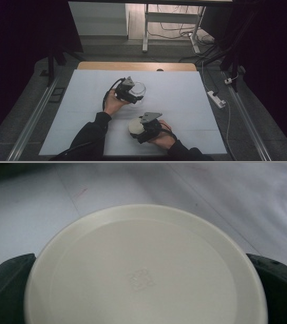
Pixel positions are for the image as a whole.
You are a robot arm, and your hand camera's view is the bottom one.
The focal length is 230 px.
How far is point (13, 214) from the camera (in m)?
0.178
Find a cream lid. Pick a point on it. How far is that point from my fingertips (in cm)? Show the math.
Where the fingertips would meet: pixel (134, 264), depth ≈ 11.2 cm
Cream lid: pixel (144, 294), depth ≈ 7.6 cm
Ahead = object depth − fingertip depth = 7.6 − 11.2 = -3.6 cm
Right of the fingertips ≈ 0.0 cm
Down from the fingertips ≈ 0.8 cm
Total distance = √(ahead² + right² + down²) = √((-3.6)² + 0.0² + 0.8²) = 3.7 cm
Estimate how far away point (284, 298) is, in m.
0.071
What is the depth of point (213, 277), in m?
0.078
